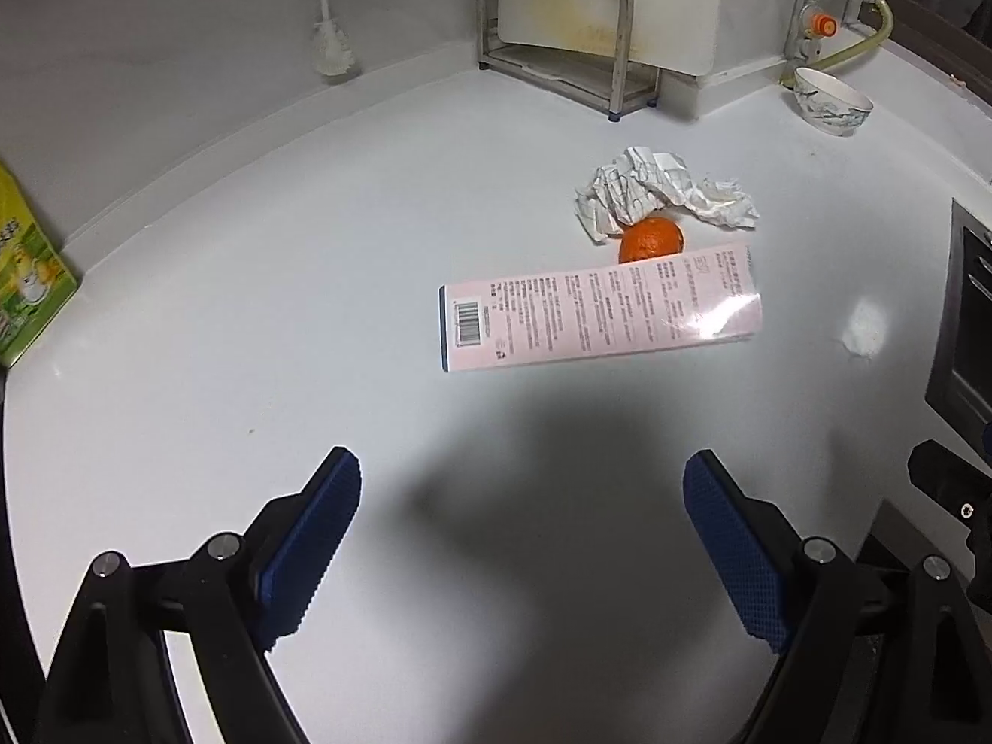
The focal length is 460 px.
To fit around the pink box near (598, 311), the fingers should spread 5.3 centimeters.
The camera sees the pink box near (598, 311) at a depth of 25.8 centimeters.
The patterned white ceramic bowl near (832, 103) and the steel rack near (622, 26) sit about 29.6 centimeters from each other.
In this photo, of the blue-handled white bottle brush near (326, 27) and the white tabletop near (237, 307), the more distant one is the blue-handled white bottle brush.
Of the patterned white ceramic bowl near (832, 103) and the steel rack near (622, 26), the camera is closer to the steel rack.
